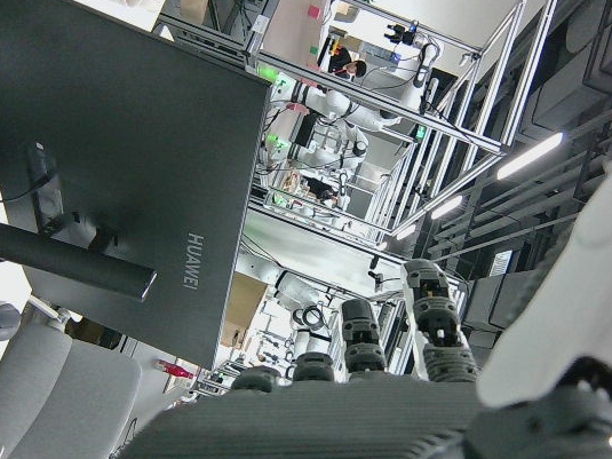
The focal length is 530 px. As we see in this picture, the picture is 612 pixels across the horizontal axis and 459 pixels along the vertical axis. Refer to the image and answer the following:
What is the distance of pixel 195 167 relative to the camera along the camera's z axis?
56.8 cm

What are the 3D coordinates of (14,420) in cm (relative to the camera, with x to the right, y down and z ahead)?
(-87.3, 57.3, 160.2)

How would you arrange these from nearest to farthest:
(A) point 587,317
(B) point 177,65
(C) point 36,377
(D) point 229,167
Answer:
(A) point 587,317 < (B) point 177,65 < (D) point 229,167 < (C) point 36,377

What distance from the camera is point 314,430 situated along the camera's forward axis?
0.274 feet

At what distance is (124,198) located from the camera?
629 mm

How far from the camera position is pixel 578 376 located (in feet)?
0.22

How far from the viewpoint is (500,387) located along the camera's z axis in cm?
7.6

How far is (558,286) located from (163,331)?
78.0 cm

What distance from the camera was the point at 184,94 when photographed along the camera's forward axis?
51.4 centimetres

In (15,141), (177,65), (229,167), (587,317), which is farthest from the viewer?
(15,141)

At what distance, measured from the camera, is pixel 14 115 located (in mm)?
599

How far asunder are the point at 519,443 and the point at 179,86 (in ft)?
1.62

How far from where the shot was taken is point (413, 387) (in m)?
0.10

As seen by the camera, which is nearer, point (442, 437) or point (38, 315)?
point (442, 437)

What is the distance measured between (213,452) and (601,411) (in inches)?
2.16

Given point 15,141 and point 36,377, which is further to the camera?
point 36,377

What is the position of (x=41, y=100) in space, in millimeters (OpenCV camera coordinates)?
(-277, -135, 573)

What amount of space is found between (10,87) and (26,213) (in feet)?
0.64

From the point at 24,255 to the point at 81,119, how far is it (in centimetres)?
17.0

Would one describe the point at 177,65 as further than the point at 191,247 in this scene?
No

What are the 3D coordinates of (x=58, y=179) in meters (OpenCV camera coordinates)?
(-0.294, -0.060, 0.647)

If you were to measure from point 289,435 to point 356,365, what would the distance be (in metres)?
0.13

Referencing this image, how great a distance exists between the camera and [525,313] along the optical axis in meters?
0.08
